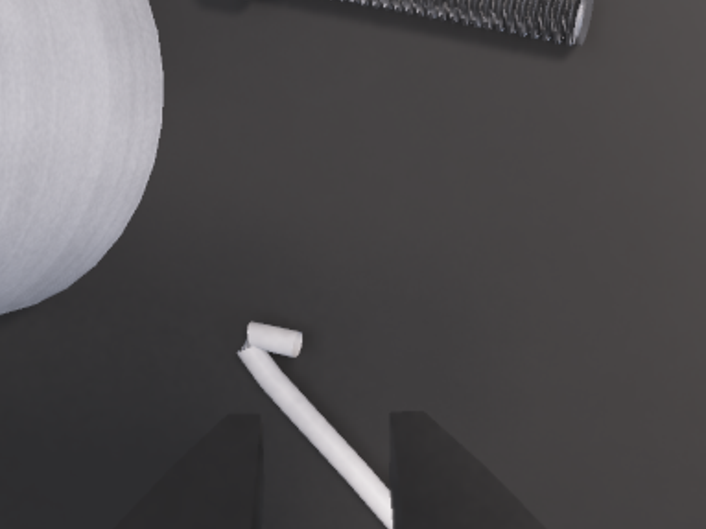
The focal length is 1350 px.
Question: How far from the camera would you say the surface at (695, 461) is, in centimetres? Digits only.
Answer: 19.5

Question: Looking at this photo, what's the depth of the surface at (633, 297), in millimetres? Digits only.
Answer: 195

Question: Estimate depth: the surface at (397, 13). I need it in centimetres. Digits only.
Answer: 20.0

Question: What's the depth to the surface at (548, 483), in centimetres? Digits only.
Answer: 20.2

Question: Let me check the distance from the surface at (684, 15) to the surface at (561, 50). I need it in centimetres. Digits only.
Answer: 1.8

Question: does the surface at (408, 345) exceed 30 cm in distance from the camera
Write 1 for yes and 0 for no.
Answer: 0

